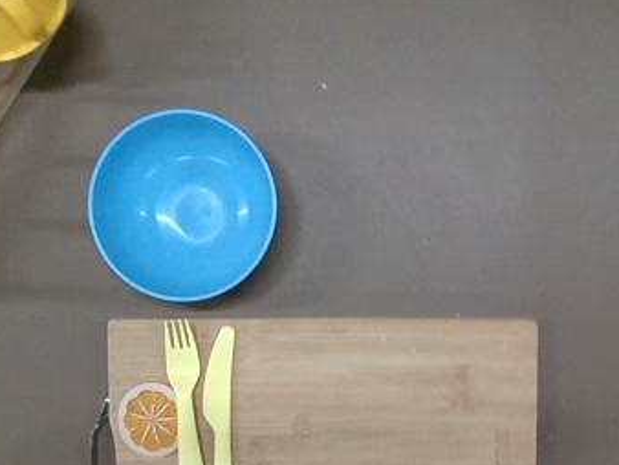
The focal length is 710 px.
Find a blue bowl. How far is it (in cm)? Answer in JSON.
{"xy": [184, 187], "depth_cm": 53.6}
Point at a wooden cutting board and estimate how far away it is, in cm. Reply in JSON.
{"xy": [387, 431], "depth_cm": 54.2}
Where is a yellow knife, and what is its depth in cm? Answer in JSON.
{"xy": [217, 385], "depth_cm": 54.2}
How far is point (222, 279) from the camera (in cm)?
51.5
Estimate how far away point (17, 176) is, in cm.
55.4
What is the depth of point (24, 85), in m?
0.550
